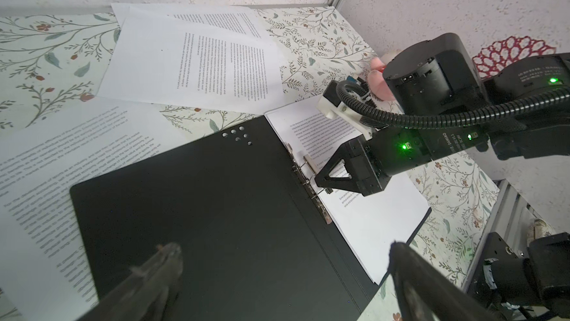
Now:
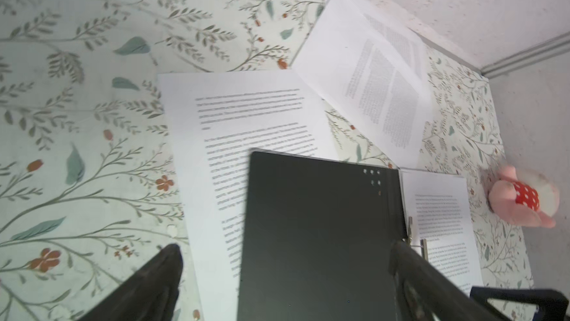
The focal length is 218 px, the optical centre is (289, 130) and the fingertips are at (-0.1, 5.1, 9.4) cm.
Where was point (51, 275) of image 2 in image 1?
out of view
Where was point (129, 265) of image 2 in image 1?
out of view
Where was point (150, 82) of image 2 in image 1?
out of view
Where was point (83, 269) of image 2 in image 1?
out of view
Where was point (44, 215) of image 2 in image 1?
out of view
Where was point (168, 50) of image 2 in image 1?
out of view
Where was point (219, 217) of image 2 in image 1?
[51, 263]
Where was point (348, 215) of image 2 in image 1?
[219, 179]
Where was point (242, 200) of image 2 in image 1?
[78, 234]
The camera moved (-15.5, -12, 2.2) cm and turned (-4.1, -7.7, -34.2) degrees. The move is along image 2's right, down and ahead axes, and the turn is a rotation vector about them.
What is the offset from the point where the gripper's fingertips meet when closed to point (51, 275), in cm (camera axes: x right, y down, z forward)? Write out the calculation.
In image 1: out of view, so can't triangulate
Estimated depth: about 16.3 cm
Right of the camera: about -17.9 cm
Down from the camera: about 10.3 cm
Offset = (right, down, depth) - fingertips = (-17.9, 10.3, 16.3) - (-0.1, 5.1, 9.4) = (-17.8, 5.2, 6.9) cm
Between the fingers? no
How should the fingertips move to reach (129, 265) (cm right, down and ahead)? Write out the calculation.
In image 1: out of view, so can't triangulate
Estimated depth: about 18.5 cm
Right of the camera: about -13.6 cm
Down from the camera: about 10.8 cm
Offset = (right, down, depth) - fingertips = (-13.6, 10.8, 18.5) - (-0.1, 5.1, 9.4) = (-13.5, 5.7, 9.1) cm
Between the fingers? no
